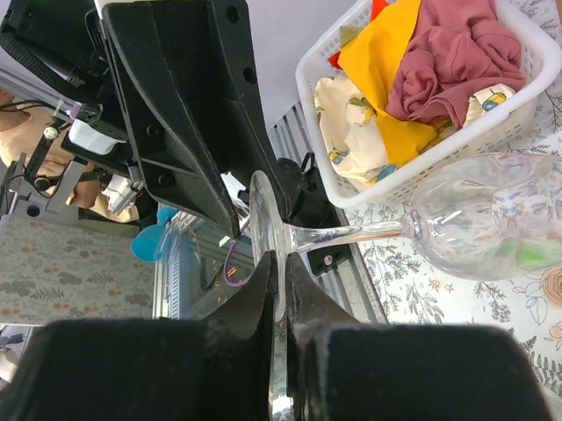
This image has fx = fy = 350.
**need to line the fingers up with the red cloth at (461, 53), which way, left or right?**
right

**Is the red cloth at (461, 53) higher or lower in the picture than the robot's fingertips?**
higher

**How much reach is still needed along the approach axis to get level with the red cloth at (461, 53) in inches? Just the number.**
11.2

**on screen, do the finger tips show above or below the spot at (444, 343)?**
above

